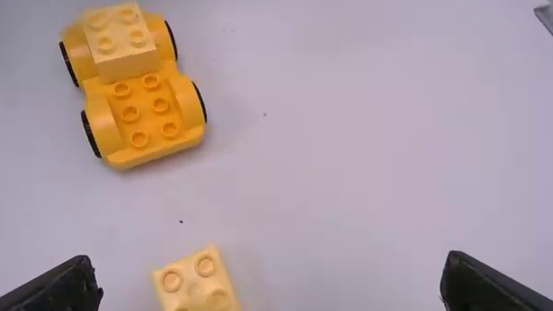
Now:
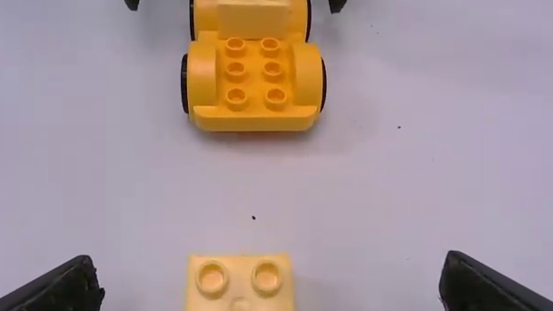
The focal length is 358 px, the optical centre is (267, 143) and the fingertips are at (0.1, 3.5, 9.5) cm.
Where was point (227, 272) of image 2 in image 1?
[179, 271]
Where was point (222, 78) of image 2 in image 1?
[122, 125]
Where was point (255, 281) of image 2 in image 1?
[199, 270]
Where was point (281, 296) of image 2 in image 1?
[218, 273]
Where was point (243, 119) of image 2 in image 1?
[150, 154]
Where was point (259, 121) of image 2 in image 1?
[162, 151]
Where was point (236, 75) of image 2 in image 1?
[132, 120]
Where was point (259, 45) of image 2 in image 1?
[141, 83]
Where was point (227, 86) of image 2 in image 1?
[128, 131]
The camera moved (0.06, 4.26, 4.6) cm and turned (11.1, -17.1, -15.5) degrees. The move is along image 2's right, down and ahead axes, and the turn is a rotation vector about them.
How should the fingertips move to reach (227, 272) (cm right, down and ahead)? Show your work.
In image 1: (179, 271)
Lens distortion: small
Without the rotation = (179, 271) rotated by (-11.1, 17.1, 15.5) degrees = (242, 332)
Disparity in y = 332 − 272 = 60 px
Pixels from centre = 332 − 143 = 189 px
Depth = (focal length × move down − pixels from centre × move ahead) ÷ disparity = (358 × 4.26 − 189 × 4.6) ÷ 60 = (1525.08 − 869.4) ÷ 60 = 655.68 ÷ 60 = 10.9 cm
Right of the camera = (x − centre x) × depth ÷ focal length = (227 − 267) × 10.9 ÷ 358 = -1.2 cm
Down from the camera = (y − centre y) × depth ÷ focal length = (272 − 143) × 10.9 ÷ 358 = 3.9 cm
Offset = (right, down, depth) − fingertips = (-1.2, 3.9, 10.9) − (0.1, 3.5, 9.5) = (-1.3, 0.4, 1.4) cm
Would closing now pinch that exact spot? maybe
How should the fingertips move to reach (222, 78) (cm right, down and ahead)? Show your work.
In image 1: (122, 125)
Lens distortion: small
Without the rotation = (122, 125) rotated by (-11.1, 17.1, 15.5) degrees = (235, 171)
Disparity in y = 171 − 78 = 93 px
Pixels from centre = 171 − 143 = 28 px
Depth = (focal length × move down − pixels from centre × move ahead) ÷ disparity = (358 × 4.26 − 28 × 4.6) ÷ 93 = (1525.08 − 128.8) ÷ 93 = 1396.28 ÷ 93 = 15.0 cm
Right of the camera = (x − centre x) × depth ÷ focal length = (222 − 267) × 15.0 ÷ 358 = -1.9 cm
Down from the camera = (y − centre y) × depth ÷ focal length = (78 − 143) × 15.0 ÷ 358 = -2.7 cm
Offset = (right, down, depth) − fingertips = (-1.9, -2.7, 15.0) − (0.1, 3.5, 9.5) = (-2.0, -6.2, 5.5) cm
Would closing now pinch that exact spot? no
